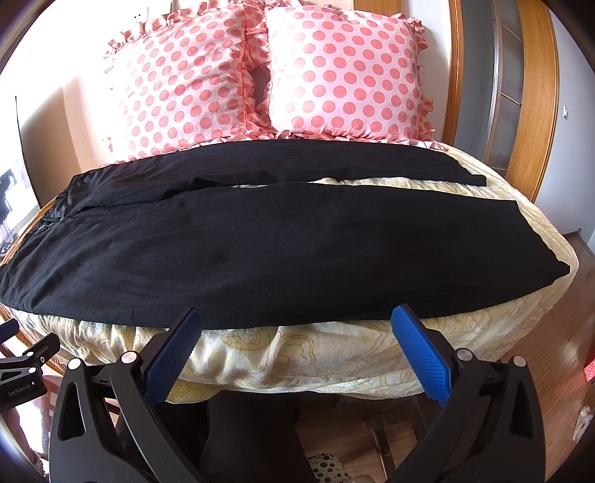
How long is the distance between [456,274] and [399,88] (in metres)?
0.476

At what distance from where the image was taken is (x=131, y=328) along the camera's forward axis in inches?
5.47

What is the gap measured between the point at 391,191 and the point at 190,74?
19.48 inches

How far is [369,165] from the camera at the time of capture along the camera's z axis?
320 millimetres

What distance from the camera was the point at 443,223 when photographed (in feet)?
0.714

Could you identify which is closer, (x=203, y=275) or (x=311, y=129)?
(x=203, y=275)

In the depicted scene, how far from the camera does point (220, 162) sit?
1.086 ft

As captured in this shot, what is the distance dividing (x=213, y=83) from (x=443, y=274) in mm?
550

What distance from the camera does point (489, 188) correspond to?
302mm

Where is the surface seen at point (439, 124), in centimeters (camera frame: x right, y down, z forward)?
(51.1, -42.2, 62.5)

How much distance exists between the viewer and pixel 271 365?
0.144 meters

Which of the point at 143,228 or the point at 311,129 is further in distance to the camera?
the point at 311,129

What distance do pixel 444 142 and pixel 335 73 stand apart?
1.747 ft

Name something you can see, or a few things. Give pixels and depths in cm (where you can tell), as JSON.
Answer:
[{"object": "wood-framed door", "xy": [513, 93]}, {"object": "pants", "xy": [260, 253], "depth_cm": 19.7}, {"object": "bed", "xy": [335, 357], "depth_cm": 15.1}]

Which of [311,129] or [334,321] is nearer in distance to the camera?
[334,321]

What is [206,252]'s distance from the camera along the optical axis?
0.201 m

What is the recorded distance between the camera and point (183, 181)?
285 mm

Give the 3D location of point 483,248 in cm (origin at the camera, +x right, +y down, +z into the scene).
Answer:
(20.4, 0.7, 18.9)
